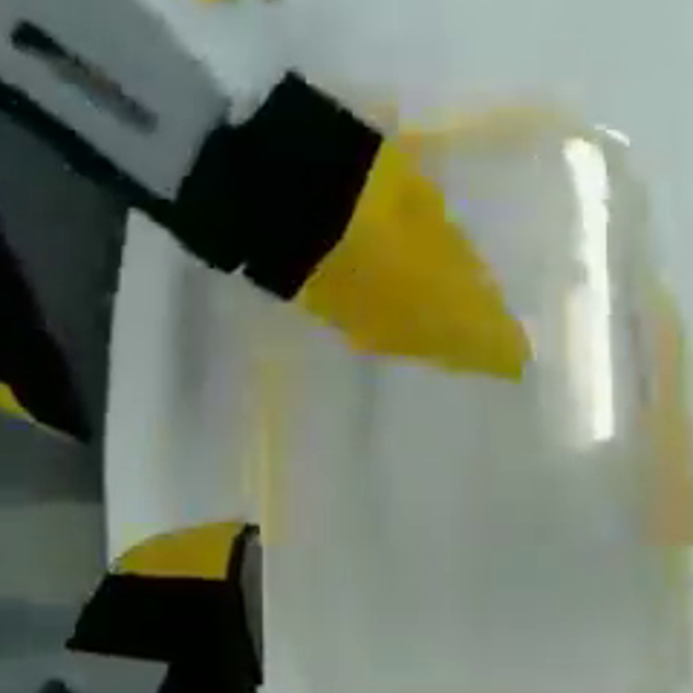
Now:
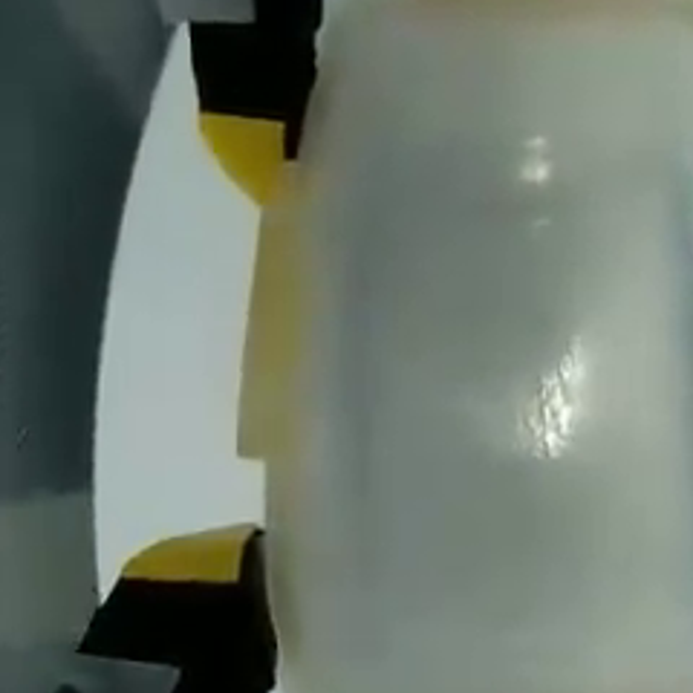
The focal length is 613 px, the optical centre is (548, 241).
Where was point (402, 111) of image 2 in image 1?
hidden
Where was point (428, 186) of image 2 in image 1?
hidden
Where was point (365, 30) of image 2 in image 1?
hidden
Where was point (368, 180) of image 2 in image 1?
hidden
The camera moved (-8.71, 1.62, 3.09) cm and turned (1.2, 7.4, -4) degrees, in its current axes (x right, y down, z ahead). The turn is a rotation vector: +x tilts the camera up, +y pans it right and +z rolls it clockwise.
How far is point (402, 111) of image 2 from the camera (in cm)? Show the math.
Match in image 1: hidden, so can't triangulate
Depth ≈ 17.5 cm
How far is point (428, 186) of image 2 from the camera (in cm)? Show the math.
Match in image 1: hidden, so can't triangulate
Depth ≈ 16.9 cm
